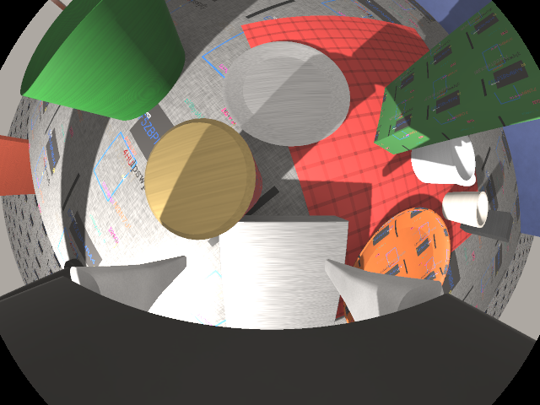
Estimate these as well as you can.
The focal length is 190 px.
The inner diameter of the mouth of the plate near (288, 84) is 5.9 inches.
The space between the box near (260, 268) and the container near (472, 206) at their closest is 8.0 inches.
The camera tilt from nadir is 4°.
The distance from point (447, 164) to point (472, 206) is 3.5 inches.
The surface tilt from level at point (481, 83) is 90°.
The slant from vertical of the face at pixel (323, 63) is 67°.
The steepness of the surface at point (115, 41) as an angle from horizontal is 85°.
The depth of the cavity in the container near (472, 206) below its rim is 2.8 inches.
